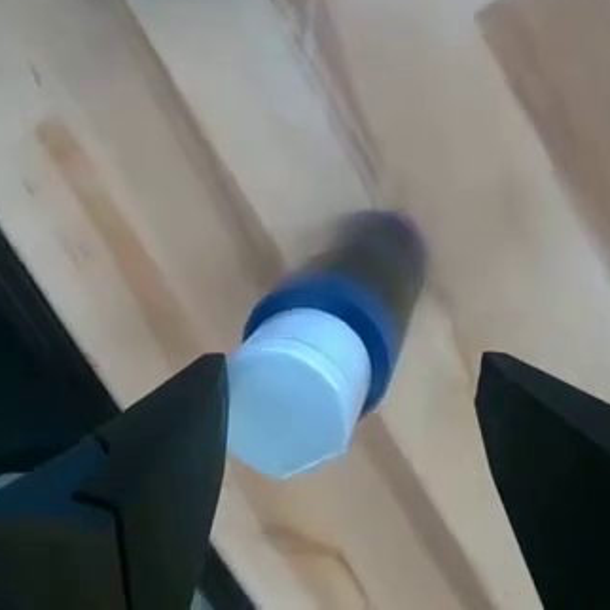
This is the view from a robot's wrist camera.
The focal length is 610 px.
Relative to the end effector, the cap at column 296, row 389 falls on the left.
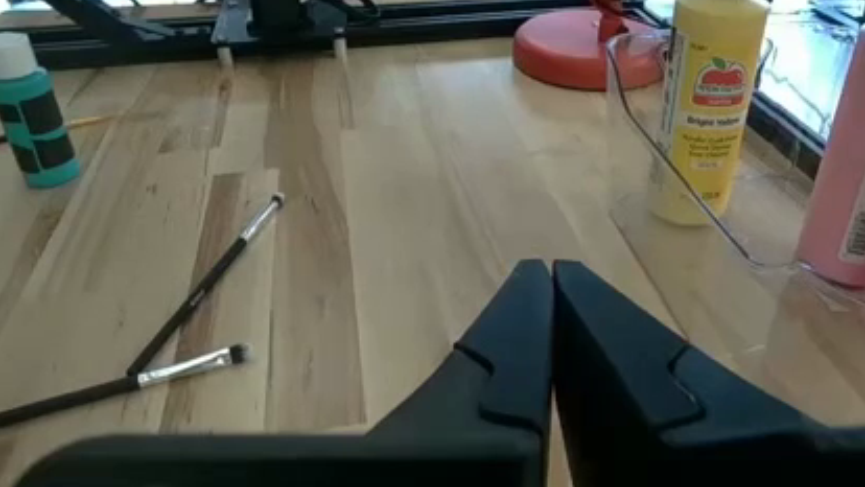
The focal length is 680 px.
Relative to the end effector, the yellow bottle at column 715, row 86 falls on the right.
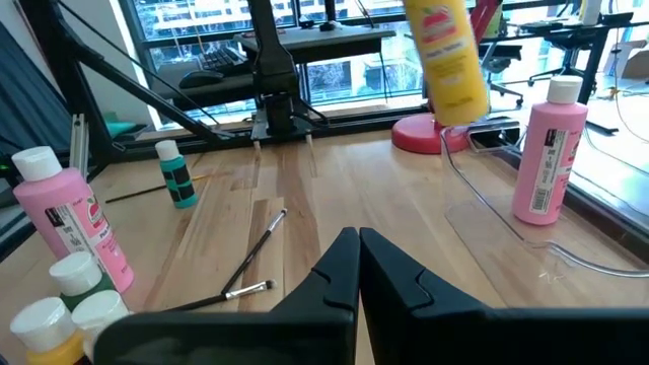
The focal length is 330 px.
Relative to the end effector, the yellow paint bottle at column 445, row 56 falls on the right.
